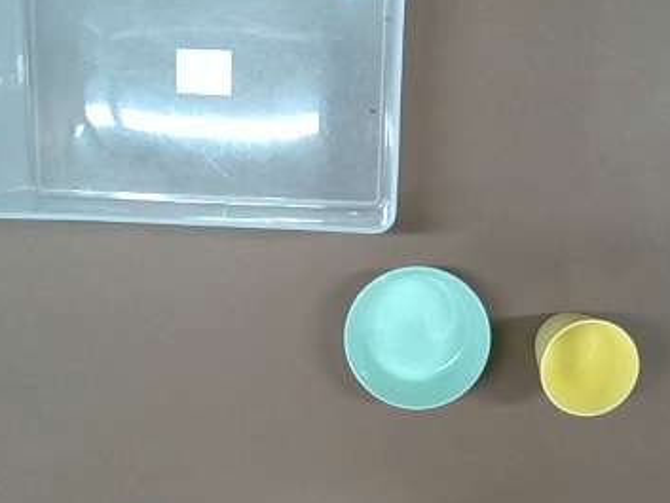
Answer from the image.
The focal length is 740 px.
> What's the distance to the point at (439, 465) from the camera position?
Approx. 64.7 cm.
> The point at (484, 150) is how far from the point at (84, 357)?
Approx. 39.0 cm.
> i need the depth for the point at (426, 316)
Approx. 63.3 cm.
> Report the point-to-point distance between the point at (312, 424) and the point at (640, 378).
Approx. 29.4 cm.
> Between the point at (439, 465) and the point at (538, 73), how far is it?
Approx. 35.2 cm.
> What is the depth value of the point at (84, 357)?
Approx. 66.6 cm.
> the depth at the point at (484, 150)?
Approx. 61.4 cm.
